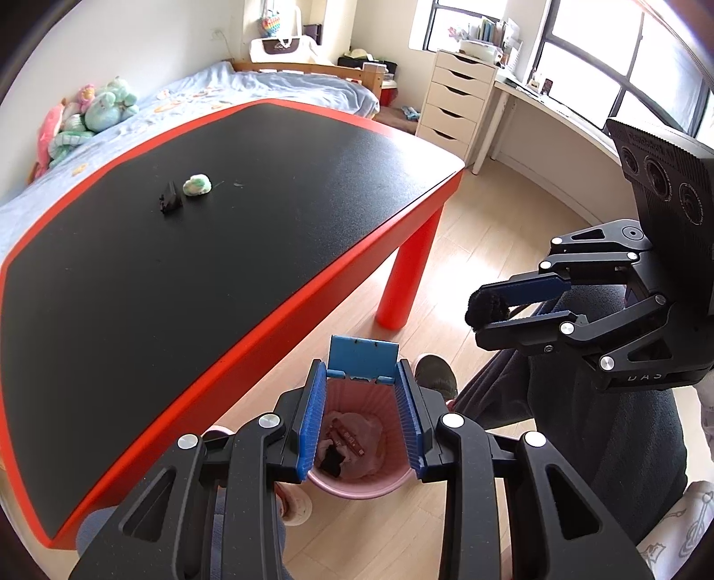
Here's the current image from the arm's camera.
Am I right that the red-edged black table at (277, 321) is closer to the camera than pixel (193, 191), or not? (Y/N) Y
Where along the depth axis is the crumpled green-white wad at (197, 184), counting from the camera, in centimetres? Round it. about 23 cm
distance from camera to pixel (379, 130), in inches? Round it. about 16 in
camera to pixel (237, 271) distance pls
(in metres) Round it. about 0.19 m
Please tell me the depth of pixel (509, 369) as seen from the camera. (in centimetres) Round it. about 31 cm
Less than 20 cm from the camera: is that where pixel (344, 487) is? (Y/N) N
